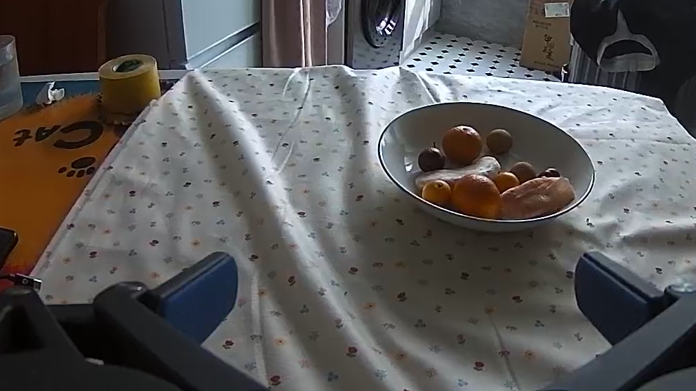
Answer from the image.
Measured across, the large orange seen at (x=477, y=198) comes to 4.1 cm.
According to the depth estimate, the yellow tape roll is 55.7 cm from the camera.
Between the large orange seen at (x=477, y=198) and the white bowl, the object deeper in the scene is the white bowl.
